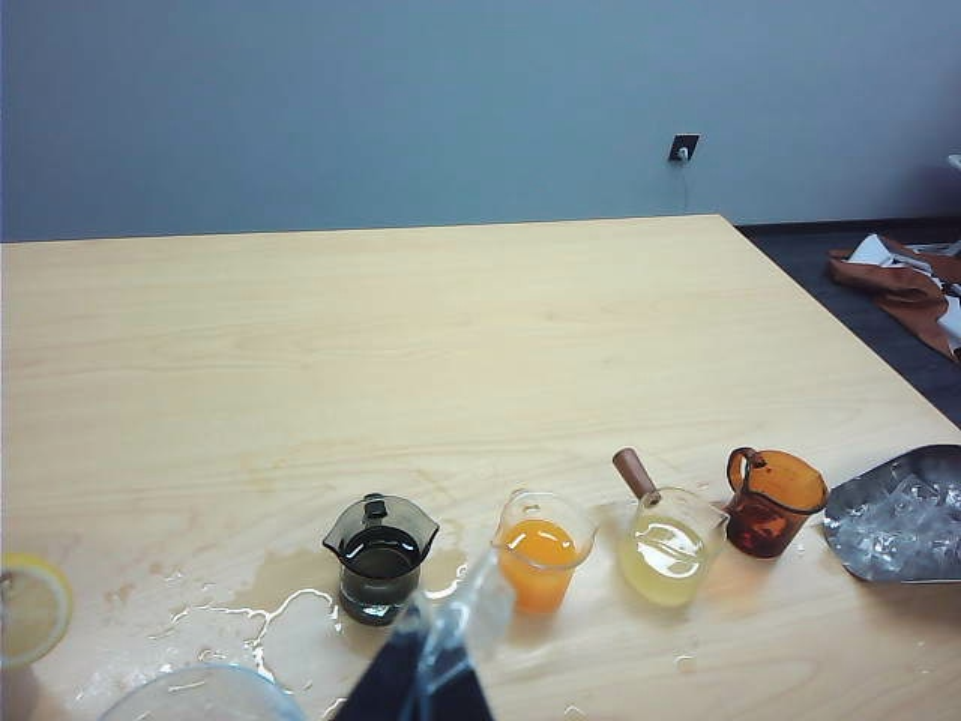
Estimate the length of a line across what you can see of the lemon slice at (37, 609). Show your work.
True size ~ 4.6 cm
Edge pixels: (35, 557), (39, 659)
Size in the image = sqrt((39 - 35)**2 + (659 - 557)**2) = 102 px
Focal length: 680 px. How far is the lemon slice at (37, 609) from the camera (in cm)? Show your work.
Distance = focal length * true size / size in the image = 680 * 4.6 / 102 = 30.7 cm
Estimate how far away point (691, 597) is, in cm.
47.1
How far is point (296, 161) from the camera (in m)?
1.76
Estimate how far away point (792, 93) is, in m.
2.25
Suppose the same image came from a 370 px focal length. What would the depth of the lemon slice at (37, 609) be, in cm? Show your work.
Distance = focal length * true size / size in the image = 370 * 4.6 / 102 = 16.7 cm
